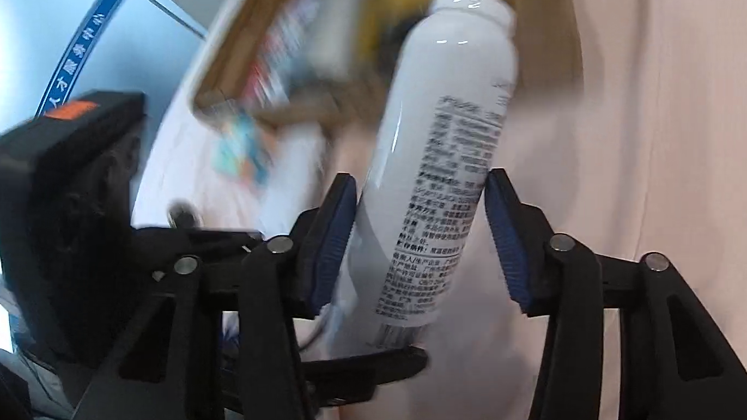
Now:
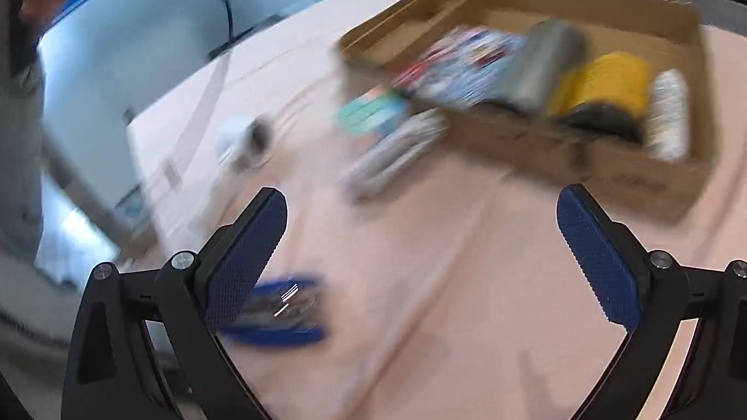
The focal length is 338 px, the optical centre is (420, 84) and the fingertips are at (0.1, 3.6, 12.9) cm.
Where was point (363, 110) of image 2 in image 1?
[230, 149]
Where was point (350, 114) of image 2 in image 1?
[225, 158]
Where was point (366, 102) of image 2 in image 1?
[228, 139]
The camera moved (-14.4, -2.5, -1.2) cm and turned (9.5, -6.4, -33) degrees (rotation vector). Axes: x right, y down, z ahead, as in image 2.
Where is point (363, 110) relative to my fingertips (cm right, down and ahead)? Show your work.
Same point in image 1: (230, 149)
Lens distortion: too large to triangulate
Depth by eye ≈ 36.1 cm
Right of the camera = (x − centre x) × depth / focal length = (363 − 420) × 36.1 / 338 = -6.1 cm
Down from the camera = (y − centre y) × depth / focal length = (110 − 84) × 36.1 / 338 = 2.8 cm
Offset = (right, down, depth) − fingertips = (-6.1, 2.8, 36.1) − (0.1, 3.6, 12.9) = (-6.2, -0.8, 23.2) cm
Between the fingers? no
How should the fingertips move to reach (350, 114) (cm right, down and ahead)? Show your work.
Same point in image 1: (225, 158)
Lens distortion: too large to triangulate
Depth by eye ≈ 36.3 cm
Right of the camera ≈ -7.7 cm
Down from the camera ≈ 3.2 cm
Offset = (right, down, depth) − fingertips = (-7.7, 3.2, 36.3) − (0.1, 3.6, 12.9) = (-7.8, -0.4, 23.4) cm
Between the fingers? no
